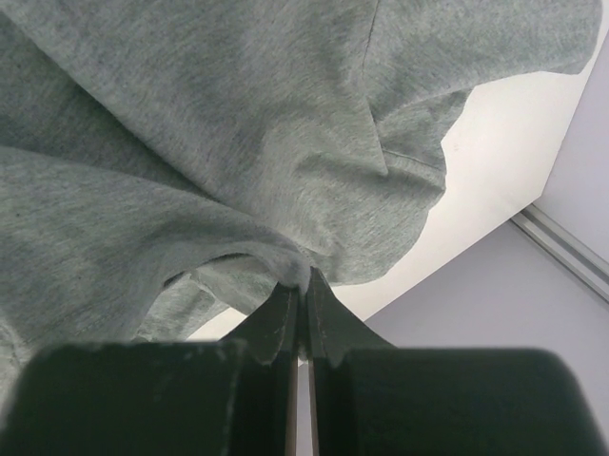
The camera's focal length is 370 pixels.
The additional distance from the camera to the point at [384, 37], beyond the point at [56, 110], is 4.0 centimeters.
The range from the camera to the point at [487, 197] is 37.4 centimeters.
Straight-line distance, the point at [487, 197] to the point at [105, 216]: 35.3 centimeters.
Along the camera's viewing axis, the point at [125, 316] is 15.3 centimeters out.
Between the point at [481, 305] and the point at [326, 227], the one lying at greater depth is the point at [481, 305].
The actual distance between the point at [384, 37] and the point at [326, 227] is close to 10.4 centimeters.
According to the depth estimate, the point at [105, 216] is 13.4 centimeters from the camera.
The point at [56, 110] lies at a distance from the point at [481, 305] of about 49.2 centimeters.
